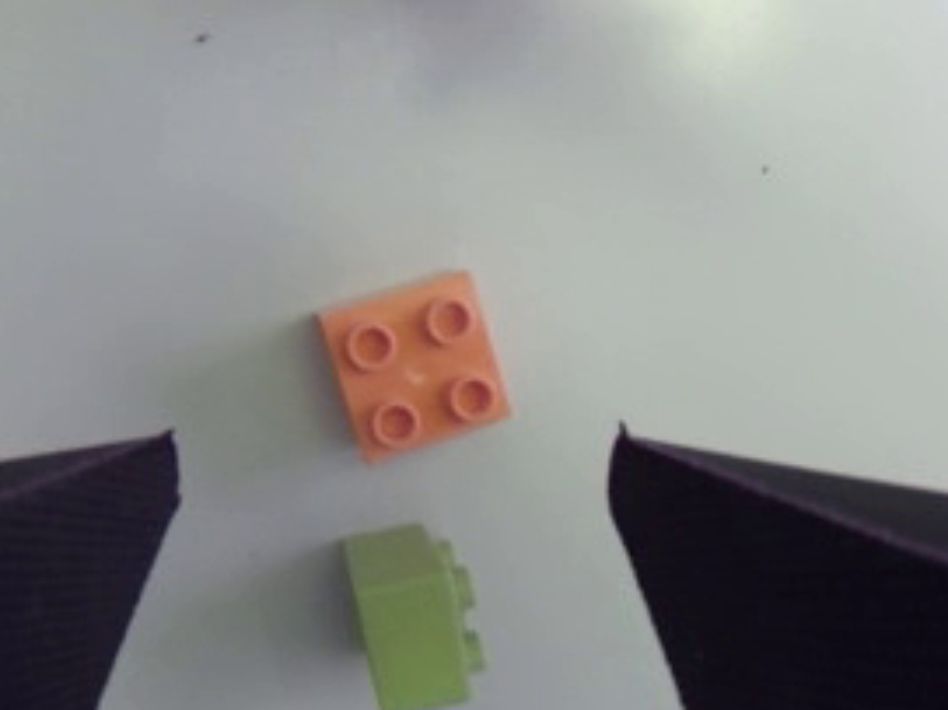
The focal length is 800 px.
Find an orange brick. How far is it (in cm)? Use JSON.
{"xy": [404, 337], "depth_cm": 15.7}
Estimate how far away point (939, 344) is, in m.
0.194
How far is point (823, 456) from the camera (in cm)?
18.8
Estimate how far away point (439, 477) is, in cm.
17.4
